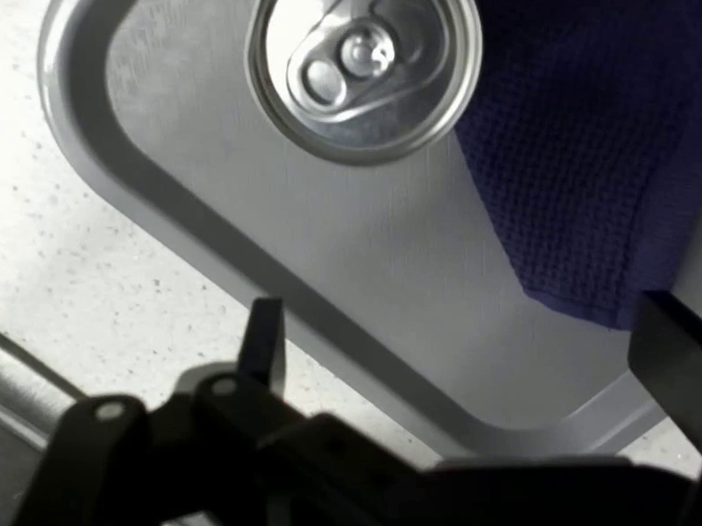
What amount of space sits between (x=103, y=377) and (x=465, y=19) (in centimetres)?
25.1

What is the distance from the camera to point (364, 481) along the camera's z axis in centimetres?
8.5

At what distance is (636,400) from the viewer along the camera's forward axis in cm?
30.5

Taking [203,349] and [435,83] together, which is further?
[203,349]

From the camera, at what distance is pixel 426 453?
0.331m

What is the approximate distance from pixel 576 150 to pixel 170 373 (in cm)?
20.9

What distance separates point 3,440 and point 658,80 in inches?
19.71

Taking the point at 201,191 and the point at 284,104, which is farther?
the point at 201,191

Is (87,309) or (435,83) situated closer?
(435,83)

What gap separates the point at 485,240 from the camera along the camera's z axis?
279mm

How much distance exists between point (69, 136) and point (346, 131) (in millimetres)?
141

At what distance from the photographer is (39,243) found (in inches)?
11.20

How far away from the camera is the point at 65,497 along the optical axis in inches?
3.41

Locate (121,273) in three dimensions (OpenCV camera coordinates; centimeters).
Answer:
(-10.4, 0.5, 29.0)

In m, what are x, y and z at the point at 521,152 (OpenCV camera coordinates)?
(0.066, -0.043, 0.251)

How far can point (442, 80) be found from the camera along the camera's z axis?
15.0cm

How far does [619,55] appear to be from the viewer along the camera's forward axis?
24.0cm
